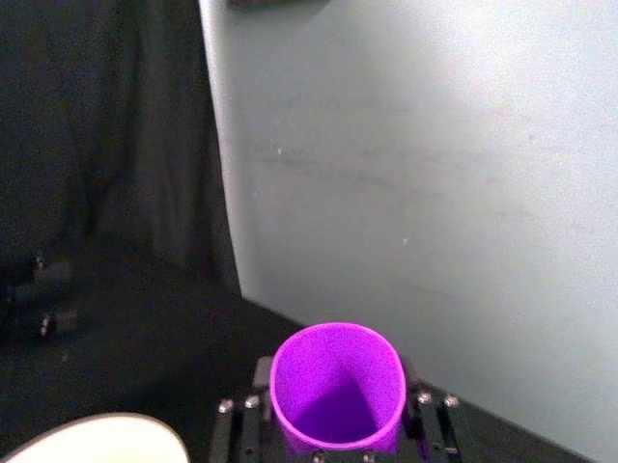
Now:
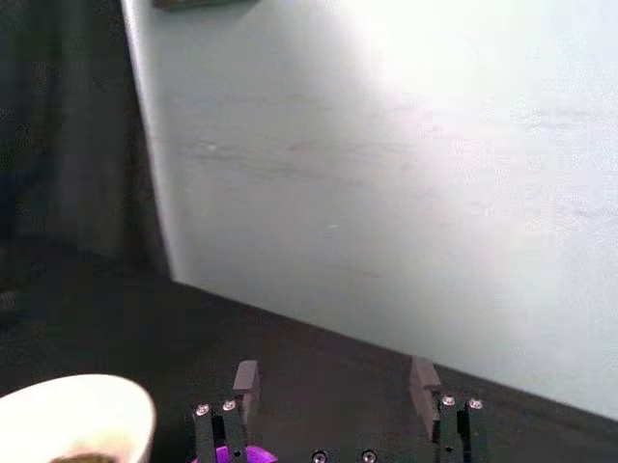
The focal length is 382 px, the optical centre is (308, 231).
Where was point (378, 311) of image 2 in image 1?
[449, 334]
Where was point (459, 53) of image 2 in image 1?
[568, 48]
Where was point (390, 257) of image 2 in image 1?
[467, 277]
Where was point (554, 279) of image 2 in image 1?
out of view
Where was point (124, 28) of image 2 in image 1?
[199, 31]
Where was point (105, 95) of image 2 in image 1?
[180, 99]
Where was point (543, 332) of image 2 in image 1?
out of view
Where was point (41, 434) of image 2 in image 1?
out of view
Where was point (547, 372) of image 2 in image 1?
out of view
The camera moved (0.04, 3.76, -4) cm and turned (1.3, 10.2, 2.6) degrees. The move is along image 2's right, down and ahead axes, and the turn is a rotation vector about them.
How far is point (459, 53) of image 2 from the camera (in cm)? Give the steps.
In image 1: (568, 48)
Lens distortion: small
Without the rotation = (568, 48) rotated by (-1.3, -10.2, -2.6) degrees = (469, 66)
Shift in y = 66 − 53 = 13 px
Pixels from centre = 66 − 231 = -165 px
Depth = (focal length × move down − pixels from centre × move ahead) ÷ shift = (382 × 3.76 − (-165) × (-4)) ÷ 13 = (1436.32 − 660) ÷ 13 = 776.32 ÷ 13 = 59.7 cm
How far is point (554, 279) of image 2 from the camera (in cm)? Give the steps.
In image 1: out of view, so can't triangulate
Depth by eye ≈ 63.0 cm
